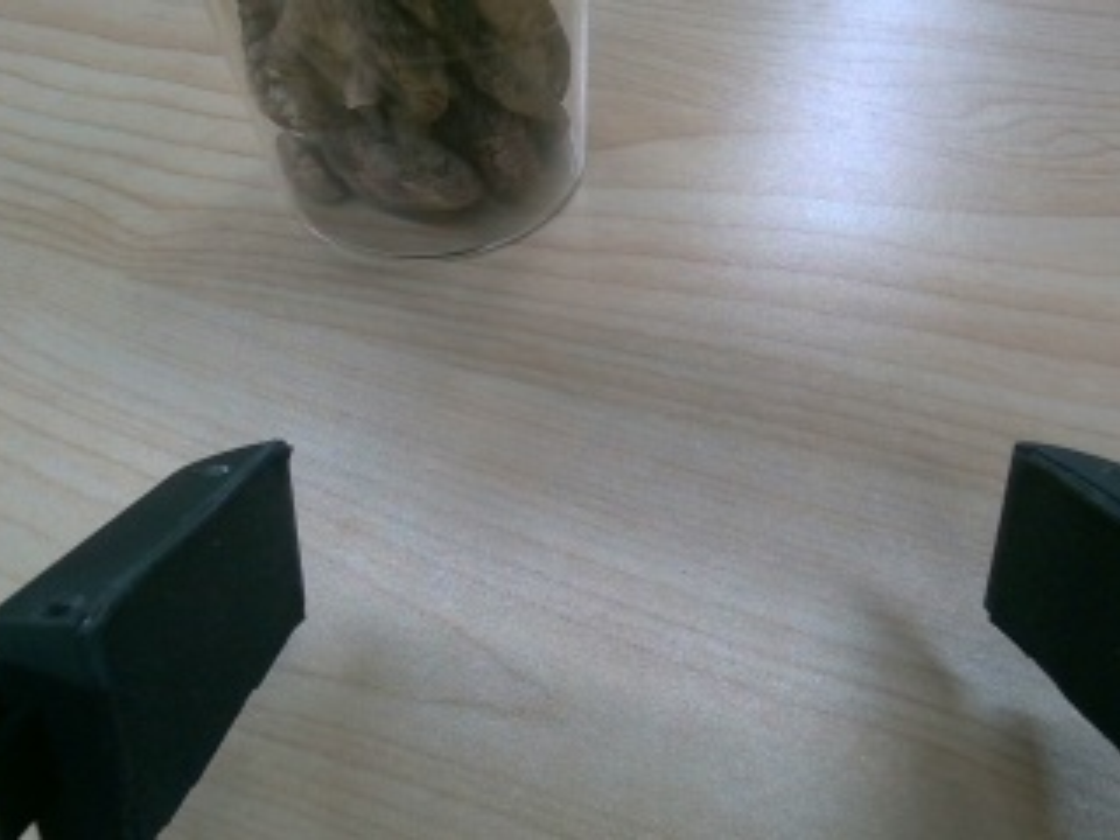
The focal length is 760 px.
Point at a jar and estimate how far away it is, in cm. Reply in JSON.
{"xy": [418, 96], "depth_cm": 12.1}
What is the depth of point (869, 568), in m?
0.113
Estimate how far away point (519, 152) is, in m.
0.138
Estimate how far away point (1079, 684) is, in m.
0.077
